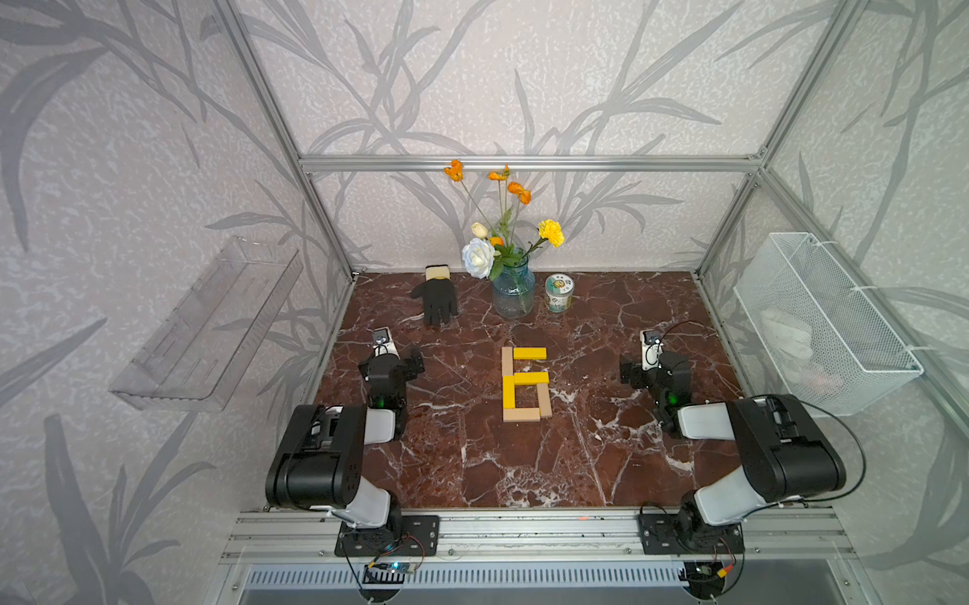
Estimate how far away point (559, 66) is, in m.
0.812
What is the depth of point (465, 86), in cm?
84.4
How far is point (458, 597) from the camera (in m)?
0.695
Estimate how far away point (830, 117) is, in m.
0.784
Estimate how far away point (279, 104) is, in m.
0.855
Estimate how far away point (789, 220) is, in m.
0.860
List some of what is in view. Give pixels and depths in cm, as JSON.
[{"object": "yellow block", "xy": [522, 377], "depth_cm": 97.8}, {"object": "yellow block near vase", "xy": [518, 354], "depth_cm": 103.1}, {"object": "natural wooden block", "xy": [531, 415], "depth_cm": 91.2}, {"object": "natural wooden block", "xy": [544, 404], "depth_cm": 92.8}, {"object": "yellow block", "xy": [509, 382], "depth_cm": 96.8}, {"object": "short natural wooden block", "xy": [506, 352], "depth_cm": 102.5}]
